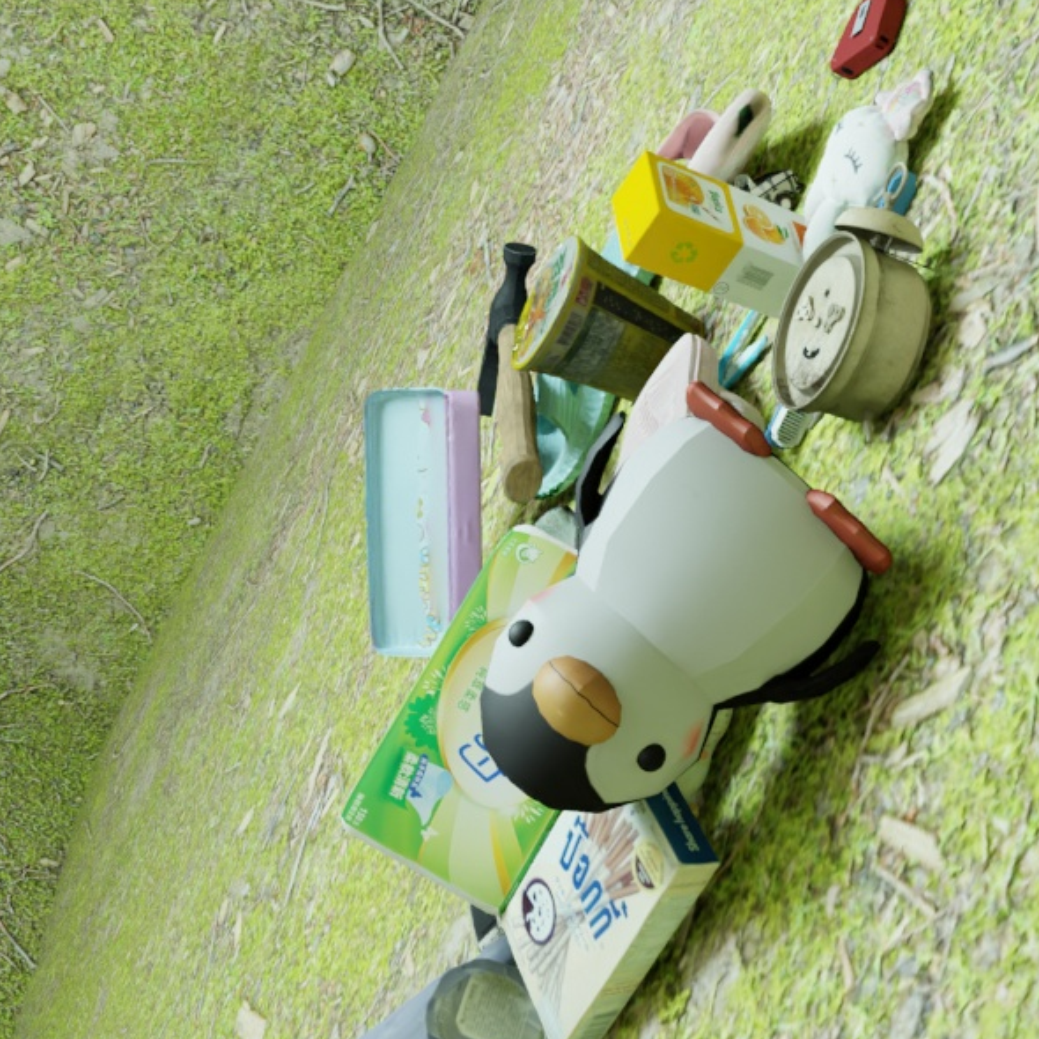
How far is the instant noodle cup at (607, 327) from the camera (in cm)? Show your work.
Opposite edges: (566, 240), (705, 334)
Actual span across the view ≈ 11.4 cm
Span in the image = √((705 − 566)² + (334 − 240)²) = 168 px
Focal length ≈ 1620 px
Distance from the camera = focal length × actual span / span in the image = 1620 × 11.4 / 168 = 109.9 cm
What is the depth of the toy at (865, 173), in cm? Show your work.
Opposite edges: (931, 72), (802, 254)
Actual span across the view ≈ 12.7 cm
Span in the image = √((931 − 802)² + (254 − 72)²) = 223 px
Distance from the camera = focal length × actual span / span in the image = 1620 × 12.7 / 223 = 92.3 cm
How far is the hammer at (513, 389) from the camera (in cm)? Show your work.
Opposite edges: (505, 244), (513, 503)
Actual span across the view ≈ 19.1 cm
Span in the image = √((513 − 505)² + (503 − 244)²) = 259 px
Distance from the camera = focal length × actual span / span in the image = 1620 × 19.1 / 259 = 119.5 cm
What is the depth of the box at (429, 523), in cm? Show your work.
Opposite edges: (422, 388), (422, 658)
Actual span across the view ≈ 20.9 cm
Span in the image = 658 − 388 = 270 px
Distance from the camera = focal length × actual span / span in the image = 1620 × 20.9 / 270 = 125.4 cm
